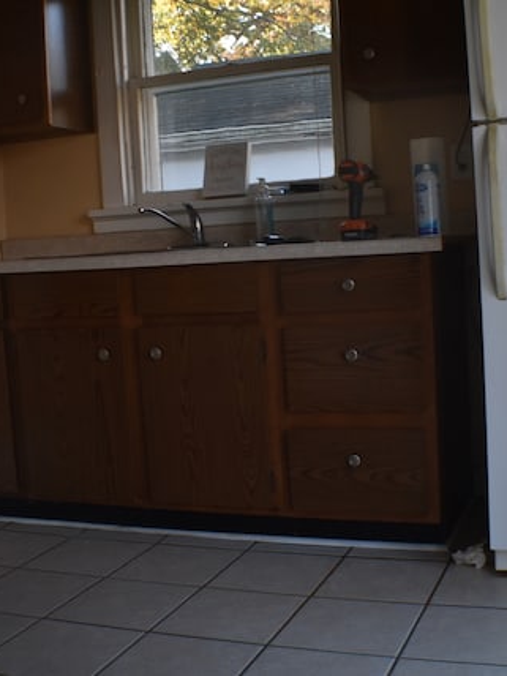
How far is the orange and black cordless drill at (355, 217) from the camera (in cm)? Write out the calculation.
Edges: (355, 160), (358, 239)
Actual size ≈ 23.1 cm
Size in pixels = sqrt((358 - 355)^2 + (239 - 160)^2) = 79 px
Focal length ≈ 920 px
Distance = focal length * actual size / size in pixels = 920 * 23.1 / 79 = 269.0 cm
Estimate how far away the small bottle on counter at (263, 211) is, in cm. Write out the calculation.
Edges: (260, 177), (267, 244)
Actual size ≈ 21.3 cm
Size in pixels = sqrt((267 - 260)^2 + (244 - 177)^2) = 67 px
Distance = focal length * actual size / size in pixels = 920 * 21.3 / 67 = 292.5 cm
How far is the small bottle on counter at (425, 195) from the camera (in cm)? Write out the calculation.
Edges: (425, 163), (428, 235)
Actual size ≈ 19.2 cm
Size in pixels = sqrt((428 - 425)^2 + (235 - 163)^2) = 72 px
Distance = focal length * actual size / size in pixels = 920 * 19.2 / 72 = 245.3 cm
